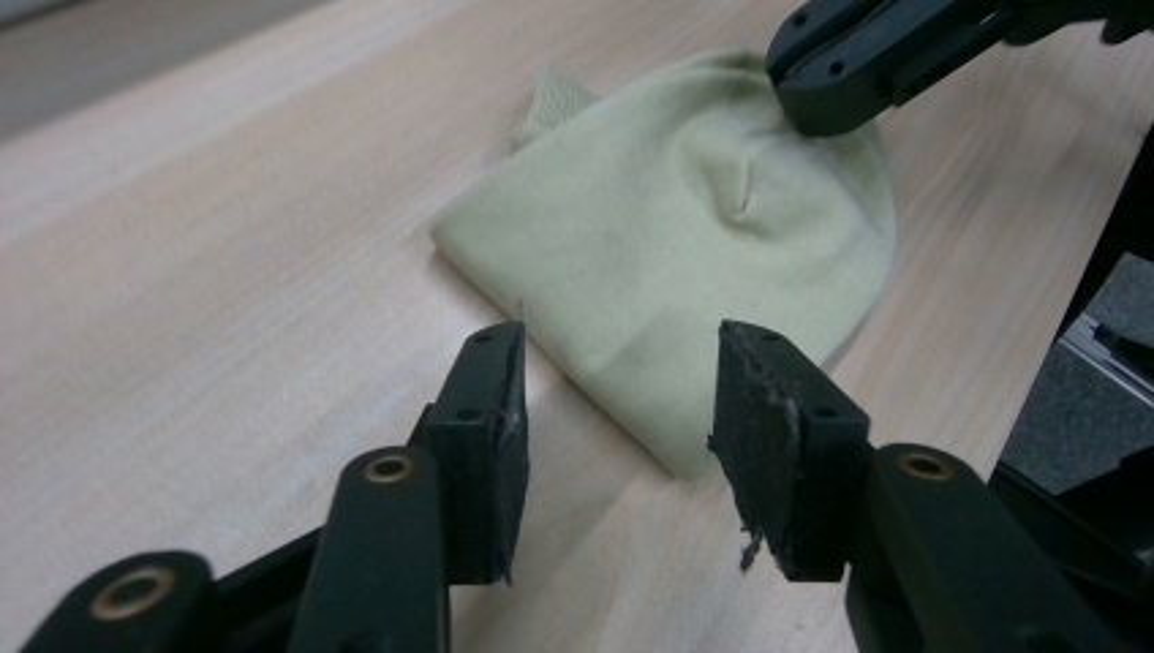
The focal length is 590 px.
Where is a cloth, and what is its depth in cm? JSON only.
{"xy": [670, 219], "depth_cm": 13.2}
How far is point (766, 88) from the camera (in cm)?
15.5
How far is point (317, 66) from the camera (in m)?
0.156
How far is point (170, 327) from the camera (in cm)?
11.9
